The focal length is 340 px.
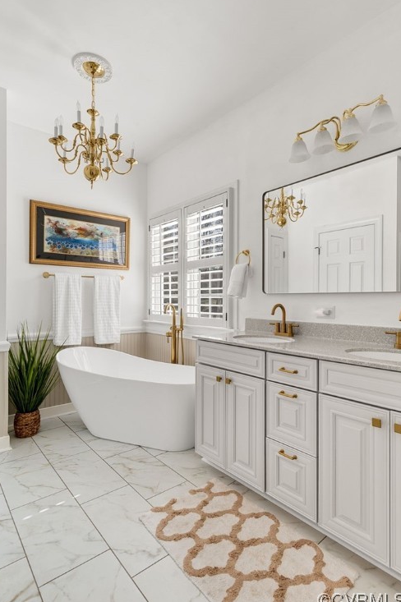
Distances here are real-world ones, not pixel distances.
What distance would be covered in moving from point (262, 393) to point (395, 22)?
85.8 inches

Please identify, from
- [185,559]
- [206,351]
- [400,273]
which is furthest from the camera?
[206,351]

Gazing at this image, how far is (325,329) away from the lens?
7.04 feet

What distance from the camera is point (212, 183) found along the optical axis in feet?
10.1

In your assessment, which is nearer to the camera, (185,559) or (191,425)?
(185,559)

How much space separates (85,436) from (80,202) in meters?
2.29

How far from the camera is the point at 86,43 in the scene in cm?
214

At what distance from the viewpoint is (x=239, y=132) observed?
2802mm

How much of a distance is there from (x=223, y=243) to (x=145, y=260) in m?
1.40

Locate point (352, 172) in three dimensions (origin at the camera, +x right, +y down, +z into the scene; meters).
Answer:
(0.91, -0.77, 2.03)

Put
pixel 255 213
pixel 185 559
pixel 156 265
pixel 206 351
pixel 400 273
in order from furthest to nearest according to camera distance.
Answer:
1. pixel 156 265
2. pixel 255 213
3. pixel 206 351
4. pixel 400 273
5. pixel 185 559

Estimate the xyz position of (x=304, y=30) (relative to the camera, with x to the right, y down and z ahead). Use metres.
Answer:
(0.63, -1.64, 2.05)

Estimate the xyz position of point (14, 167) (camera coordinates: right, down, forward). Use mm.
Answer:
(-1716, -1235, 3098)

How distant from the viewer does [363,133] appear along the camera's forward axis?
1977mm

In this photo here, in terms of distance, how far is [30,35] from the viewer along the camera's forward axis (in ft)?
6.82

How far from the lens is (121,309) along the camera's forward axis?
3.84m

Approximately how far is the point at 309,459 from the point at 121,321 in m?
2.68

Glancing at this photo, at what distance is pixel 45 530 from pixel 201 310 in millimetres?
2005

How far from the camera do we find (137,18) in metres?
1.95

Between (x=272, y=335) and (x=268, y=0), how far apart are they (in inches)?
77.2

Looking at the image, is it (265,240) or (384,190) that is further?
(265,240)

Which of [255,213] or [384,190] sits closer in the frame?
[384,190]

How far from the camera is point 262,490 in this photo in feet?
6.11
